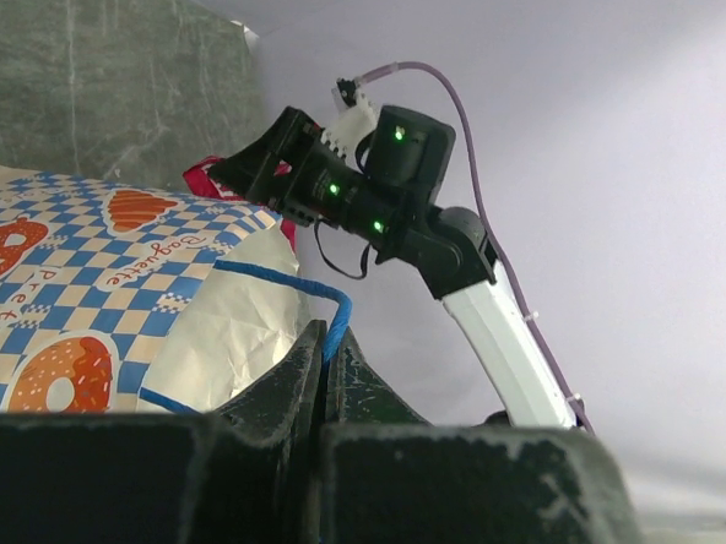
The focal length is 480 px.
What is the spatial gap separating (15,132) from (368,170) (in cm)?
34.4

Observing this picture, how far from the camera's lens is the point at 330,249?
0.90 m

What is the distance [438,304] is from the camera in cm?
84.9

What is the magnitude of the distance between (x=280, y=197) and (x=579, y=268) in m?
0.51

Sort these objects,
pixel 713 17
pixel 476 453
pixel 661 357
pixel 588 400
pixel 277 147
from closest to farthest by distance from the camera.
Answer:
pixel 476 453 < pixel 277 147 < pixel 713 17 < pixel 661 357 < pixel 588 400

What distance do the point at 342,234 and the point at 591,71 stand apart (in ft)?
1.54

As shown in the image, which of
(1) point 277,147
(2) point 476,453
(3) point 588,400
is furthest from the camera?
(3) point 588,400

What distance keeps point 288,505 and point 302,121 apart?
1.417ft

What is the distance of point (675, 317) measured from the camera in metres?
0.73

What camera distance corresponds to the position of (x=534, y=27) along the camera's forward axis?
700mm

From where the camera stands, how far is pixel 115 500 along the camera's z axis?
31mm

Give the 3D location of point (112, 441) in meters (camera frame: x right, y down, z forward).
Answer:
(-0.018, 0.012, 0.033)

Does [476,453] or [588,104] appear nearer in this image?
[476,453]

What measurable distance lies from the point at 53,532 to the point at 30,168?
541 millimetres

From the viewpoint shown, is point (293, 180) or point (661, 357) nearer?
point (293, 180)

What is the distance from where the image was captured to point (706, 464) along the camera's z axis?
31.27 inches

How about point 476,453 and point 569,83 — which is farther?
point 569,83

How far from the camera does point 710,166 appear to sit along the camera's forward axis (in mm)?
659

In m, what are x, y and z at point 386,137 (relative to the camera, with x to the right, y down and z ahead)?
(0.021, -0.116, 0.415)

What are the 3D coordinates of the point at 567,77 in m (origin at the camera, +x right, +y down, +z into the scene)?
(0.296, -0.282, 0.697)

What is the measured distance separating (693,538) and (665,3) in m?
0.85

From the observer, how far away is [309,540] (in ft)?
0.26

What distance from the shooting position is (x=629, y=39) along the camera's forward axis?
66.0 centimetres
